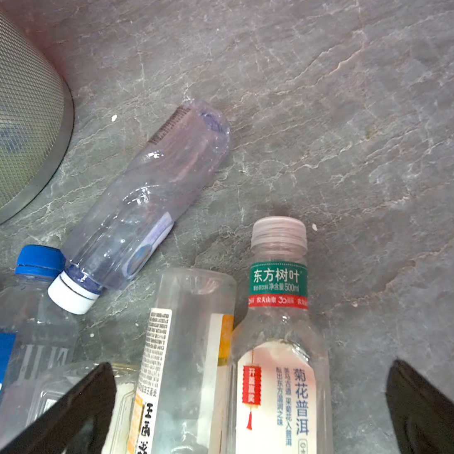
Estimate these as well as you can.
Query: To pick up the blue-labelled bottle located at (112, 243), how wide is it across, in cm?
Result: About 5.6 cm, judging by the image.
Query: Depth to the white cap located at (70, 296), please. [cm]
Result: Looks like 20.6 cm.
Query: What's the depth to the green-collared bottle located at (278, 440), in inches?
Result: Looks like 5.6 in.
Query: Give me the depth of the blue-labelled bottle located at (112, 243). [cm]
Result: The camera is 20.4 cm from the blue-labelled bottle located at (112, 243).
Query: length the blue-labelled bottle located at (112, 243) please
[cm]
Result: Looks like 18.4 cm.
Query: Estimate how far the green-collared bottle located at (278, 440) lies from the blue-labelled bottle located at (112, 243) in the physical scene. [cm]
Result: Roughly 15.7 cm in a straight line.
